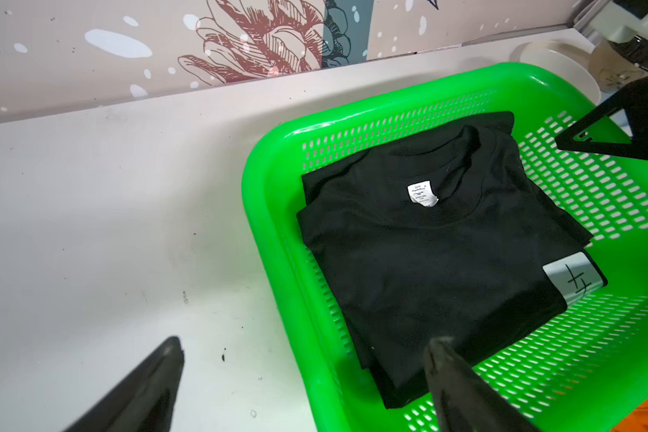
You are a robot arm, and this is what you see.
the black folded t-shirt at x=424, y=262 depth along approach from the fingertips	0.139 m
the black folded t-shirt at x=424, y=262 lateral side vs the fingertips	right
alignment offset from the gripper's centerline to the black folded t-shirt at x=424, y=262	0.111 m right, 0.077 m down
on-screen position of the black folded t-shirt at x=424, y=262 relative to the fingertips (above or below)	above
